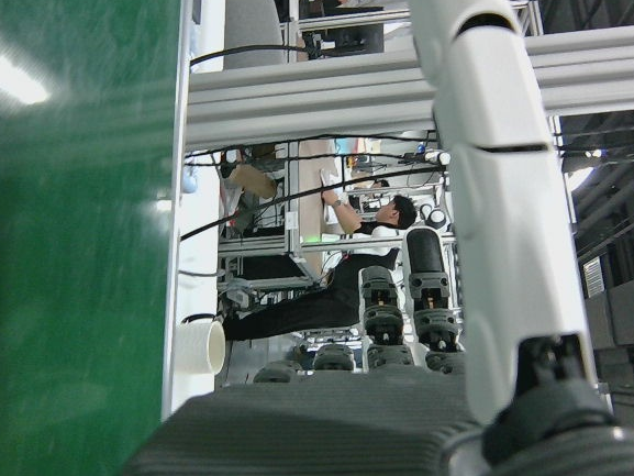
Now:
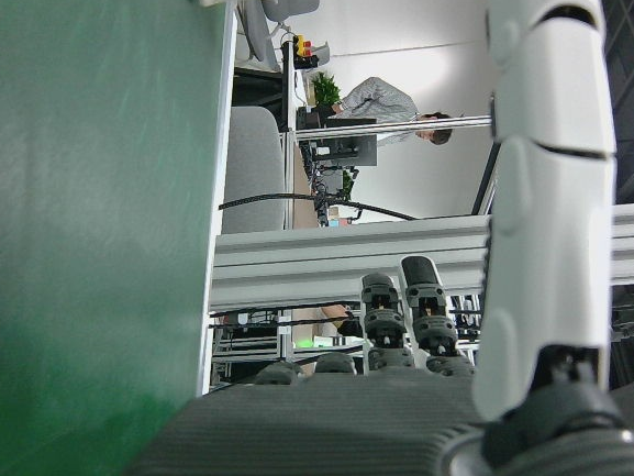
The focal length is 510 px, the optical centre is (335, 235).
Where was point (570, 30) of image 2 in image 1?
moved
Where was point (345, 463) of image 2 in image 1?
on the gripper
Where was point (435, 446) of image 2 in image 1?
on the gripper
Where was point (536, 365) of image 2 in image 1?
on the gripper
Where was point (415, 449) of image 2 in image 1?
on the gripper
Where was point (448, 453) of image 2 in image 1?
on the gripper
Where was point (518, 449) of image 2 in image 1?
on the gripper
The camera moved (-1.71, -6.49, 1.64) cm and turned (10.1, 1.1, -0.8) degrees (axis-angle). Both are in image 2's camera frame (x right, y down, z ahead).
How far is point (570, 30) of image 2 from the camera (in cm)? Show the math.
In image 1: it moved, so can't triangulate
Depth by eye: about 7.2 cm
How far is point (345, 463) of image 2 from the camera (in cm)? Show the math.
In image 1: it moves with the camera, so can't triangulate
Depth by eye: about 7.4 cm
